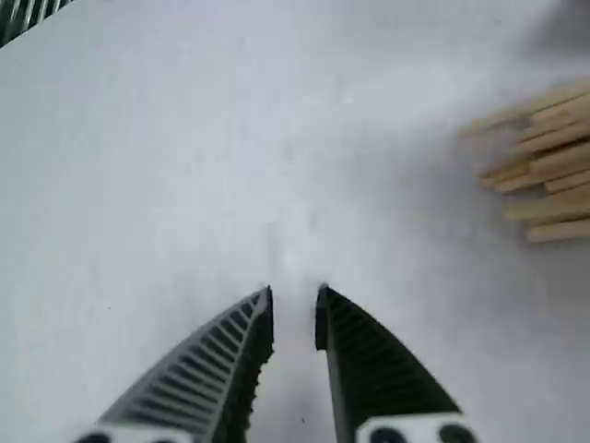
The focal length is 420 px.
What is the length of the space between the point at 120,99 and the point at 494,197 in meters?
0.238

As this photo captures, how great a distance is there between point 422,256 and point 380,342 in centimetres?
5.8

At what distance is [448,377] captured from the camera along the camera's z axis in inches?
5.33

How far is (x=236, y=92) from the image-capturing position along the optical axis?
0.232 meters

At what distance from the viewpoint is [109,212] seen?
9.30 inches

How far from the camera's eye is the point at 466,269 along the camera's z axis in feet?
0.477

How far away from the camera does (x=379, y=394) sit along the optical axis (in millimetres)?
88

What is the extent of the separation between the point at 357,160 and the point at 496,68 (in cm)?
6.6

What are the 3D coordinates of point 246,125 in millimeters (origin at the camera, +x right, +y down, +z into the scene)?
(-25, -51, 219)

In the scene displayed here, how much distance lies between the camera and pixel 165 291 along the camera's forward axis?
0.197 m

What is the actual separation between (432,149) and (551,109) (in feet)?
0.138

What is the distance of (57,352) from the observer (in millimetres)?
209

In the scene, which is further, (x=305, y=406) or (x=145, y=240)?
(x=145, y=240)

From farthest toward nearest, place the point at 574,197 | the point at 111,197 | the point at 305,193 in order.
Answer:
the point at 111,197 → the point at 305,193 → the point at 574,197

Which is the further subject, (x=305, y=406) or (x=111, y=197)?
(x=111, y=197)

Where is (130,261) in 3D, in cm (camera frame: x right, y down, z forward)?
(-8.4, 2.0, 21.4)

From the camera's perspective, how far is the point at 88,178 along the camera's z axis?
0.257 m

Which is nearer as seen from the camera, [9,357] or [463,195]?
[463,195]

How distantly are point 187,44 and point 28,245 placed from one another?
0.524 ft

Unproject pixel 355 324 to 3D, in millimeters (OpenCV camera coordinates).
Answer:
(17, 28, 115)

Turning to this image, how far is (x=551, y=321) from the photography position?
0.424 feet

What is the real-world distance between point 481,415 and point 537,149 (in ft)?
0.299

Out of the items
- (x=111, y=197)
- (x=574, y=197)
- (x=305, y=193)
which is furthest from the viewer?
(x=111, y=197)
